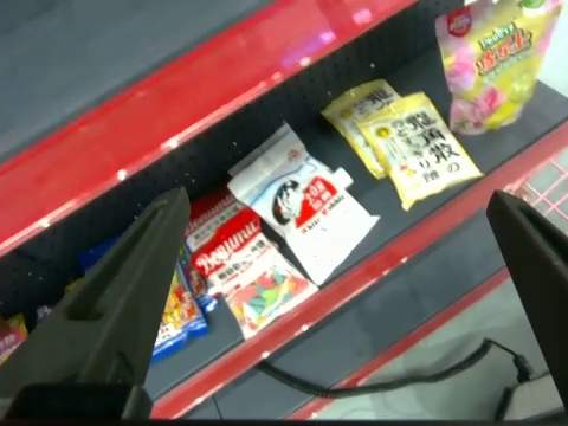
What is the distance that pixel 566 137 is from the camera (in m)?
0.604

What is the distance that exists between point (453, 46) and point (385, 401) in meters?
0.791

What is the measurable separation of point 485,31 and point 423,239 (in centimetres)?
30.6

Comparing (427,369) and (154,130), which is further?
(427,369)

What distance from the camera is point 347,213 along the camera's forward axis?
0.591 meters

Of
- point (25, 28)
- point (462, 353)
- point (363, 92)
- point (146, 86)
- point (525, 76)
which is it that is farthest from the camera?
point (462, 353)

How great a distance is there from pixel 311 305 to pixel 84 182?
0.404 m

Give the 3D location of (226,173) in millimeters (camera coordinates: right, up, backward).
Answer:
(-104, 71, -720)

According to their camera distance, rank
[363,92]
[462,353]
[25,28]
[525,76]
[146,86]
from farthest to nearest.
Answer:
[462,353]
[363,92]
[525,76]
[25,28]
[146,86]

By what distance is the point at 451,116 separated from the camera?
615mm

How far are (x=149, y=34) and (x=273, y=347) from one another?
1.514 ft

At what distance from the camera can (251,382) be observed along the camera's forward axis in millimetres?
918

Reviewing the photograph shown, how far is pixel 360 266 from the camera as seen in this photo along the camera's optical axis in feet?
1.891

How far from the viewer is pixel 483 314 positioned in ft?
3.114

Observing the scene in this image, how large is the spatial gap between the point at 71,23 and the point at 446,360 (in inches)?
38.60

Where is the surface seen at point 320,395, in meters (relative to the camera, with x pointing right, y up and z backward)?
(0.081, -0.413, -0.863)

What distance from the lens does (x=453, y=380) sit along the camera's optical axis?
90.1 centimetres

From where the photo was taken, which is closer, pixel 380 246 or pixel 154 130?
pixel 154 130

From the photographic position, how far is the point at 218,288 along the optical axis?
23.55 inches

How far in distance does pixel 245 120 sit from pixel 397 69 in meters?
0.316

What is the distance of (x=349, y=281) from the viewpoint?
580mm

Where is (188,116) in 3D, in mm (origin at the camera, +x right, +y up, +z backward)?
(-57, 57, -239)

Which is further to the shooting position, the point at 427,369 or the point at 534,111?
the point at 427,369
